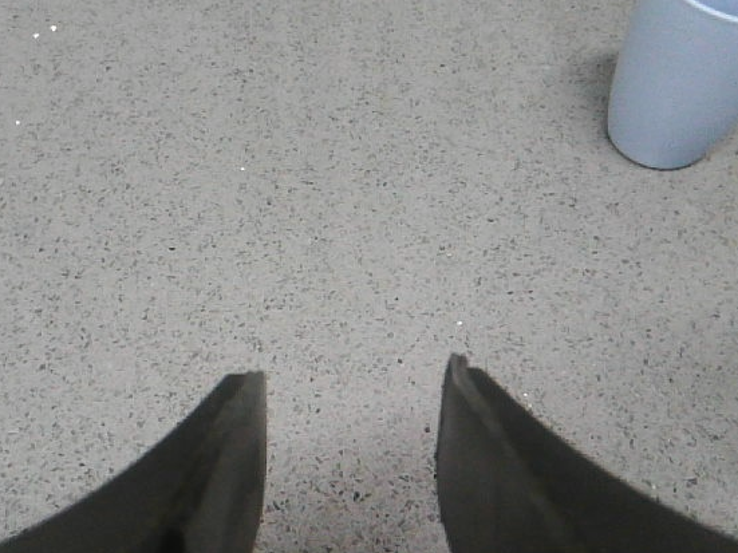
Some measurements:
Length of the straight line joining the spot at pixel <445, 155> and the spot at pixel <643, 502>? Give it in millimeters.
Around 306 mm.

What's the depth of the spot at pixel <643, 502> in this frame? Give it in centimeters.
The spot at pixel <643, 502> sits about 7.4 cm away.

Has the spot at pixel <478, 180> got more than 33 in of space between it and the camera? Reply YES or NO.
NO.

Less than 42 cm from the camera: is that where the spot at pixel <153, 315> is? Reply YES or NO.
YES.

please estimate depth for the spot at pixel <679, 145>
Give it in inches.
It's about 13.4 in away.

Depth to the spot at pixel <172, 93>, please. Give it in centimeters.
Somewhere near 38.7 cm.

